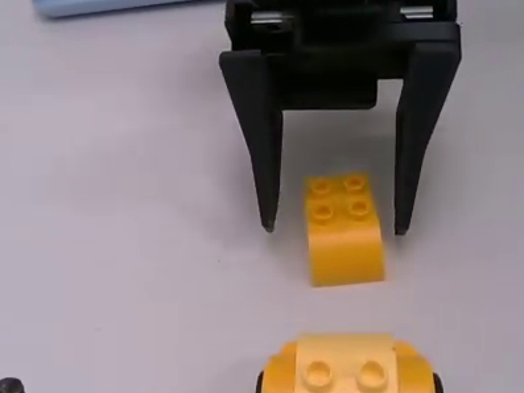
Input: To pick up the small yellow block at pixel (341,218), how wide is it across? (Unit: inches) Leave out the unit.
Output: 1.2
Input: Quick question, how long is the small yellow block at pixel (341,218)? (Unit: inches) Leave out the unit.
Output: 2.0
